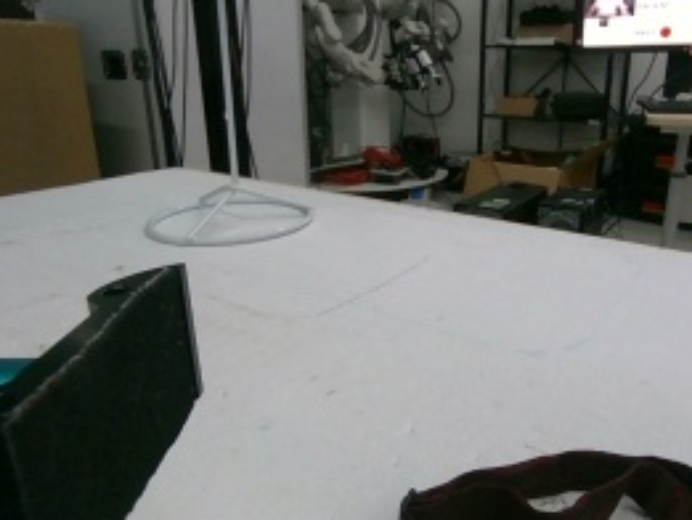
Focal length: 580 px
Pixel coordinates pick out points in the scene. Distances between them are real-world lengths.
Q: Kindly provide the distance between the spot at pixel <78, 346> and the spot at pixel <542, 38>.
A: 343.5 cm
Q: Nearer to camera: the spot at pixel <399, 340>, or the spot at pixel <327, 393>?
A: the spot at pixel <327, 393>
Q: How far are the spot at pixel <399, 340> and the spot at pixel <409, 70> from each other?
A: 326.0 cm
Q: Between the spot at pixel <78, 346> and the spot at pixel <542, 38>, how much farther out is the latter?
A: 300.8 cm
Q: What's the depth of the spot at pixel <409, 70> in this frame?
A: 332.1 cm
